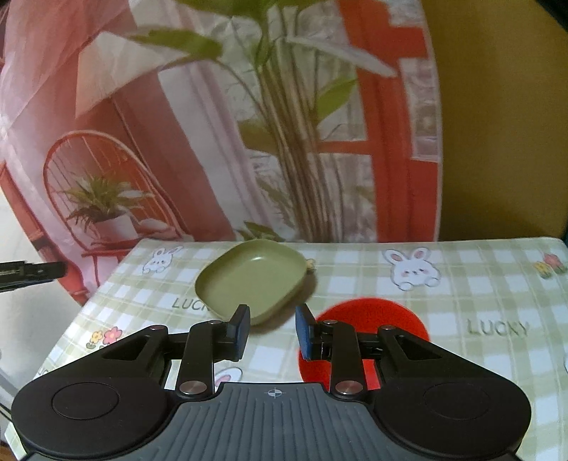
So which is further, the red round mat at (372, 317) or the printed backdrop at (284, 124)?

the printed backdrop

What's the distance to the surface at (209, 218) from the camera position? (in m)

approximately 0.537m

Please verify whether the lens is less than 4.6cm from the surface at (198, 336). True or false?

false

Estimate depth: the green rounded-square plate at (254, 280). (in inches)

approximately 15.4in

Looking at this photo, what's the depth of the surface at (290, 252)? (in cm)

approximately 38.8cm

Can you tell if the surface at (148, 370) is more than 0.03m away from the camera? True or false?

true

